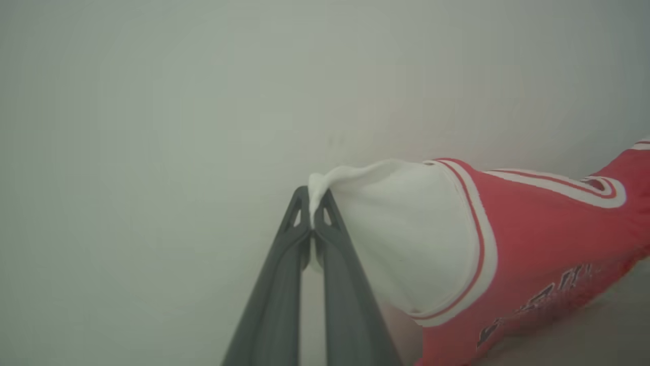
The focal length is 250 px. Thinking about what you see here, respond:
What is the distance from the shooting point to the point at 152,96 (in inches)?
8.92

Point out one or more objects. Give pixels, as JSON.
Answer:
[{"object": "garment", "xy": [533, 239]}]

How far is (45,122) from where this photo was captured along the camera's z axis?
20.7 centimetres

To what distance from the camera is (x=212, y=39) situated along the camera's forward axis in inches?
8.80

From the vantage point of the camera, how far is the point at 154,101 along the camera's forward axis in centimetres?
22.8
